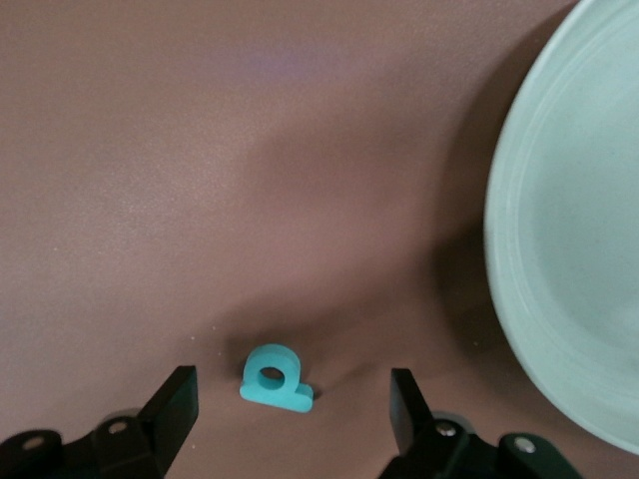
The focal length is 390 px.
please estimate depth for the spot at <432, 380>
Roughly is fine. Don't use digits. Seventeen centimetres.
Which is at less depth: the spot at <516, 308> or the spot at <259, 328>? The spot at <516, 308>.
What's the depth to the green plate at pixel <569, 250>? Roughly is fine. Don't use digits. Fifteen centimetres.
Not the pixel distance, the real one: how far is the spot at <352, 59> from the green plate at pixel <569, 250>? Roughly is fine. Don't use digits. Eleven centimetres.
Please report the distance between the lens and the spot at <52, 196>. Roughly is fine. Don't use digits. Sixteen centimetres.
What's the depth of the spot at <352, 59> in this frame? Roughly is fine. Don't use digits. Fourteen centimetres.
